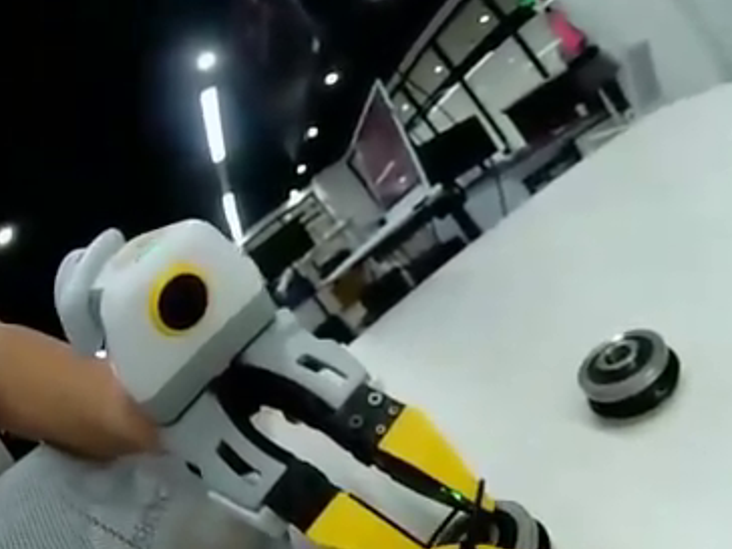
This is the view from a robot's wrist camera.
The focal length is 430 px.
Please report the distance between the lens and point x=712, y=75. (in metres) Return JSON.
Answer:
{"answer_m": 1.377}
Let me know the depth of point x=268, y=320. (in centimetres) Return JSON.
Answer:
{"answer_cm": 17.8}
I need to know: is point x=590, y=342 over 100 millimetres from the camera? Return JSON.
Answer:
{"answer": true}
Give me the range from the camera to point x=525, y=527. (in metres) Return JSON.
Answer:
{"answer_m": 0.108}
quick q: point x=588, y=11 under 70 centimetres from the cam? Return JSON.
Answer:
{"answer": false}
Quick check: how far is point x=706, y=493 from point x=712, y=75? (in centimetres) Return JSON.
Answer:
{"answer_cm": 224.2}
